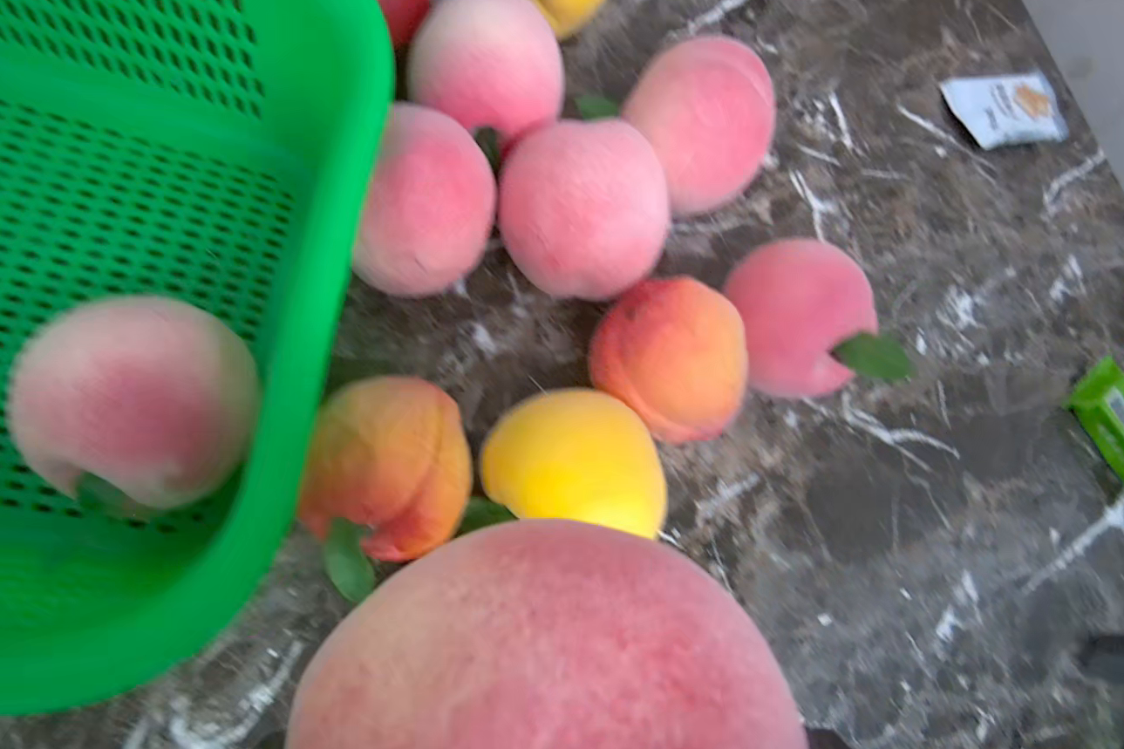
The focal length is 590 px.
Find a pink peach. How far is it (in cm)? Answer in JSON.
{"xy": [801, 293], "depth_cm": 27.9}
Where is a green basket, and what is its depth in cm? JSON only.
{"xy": [45, 105], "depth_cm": 27.4}
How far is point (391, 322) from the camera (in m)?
0.298
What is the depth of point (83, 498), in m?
0.205
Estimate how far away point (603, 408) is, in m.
0.248
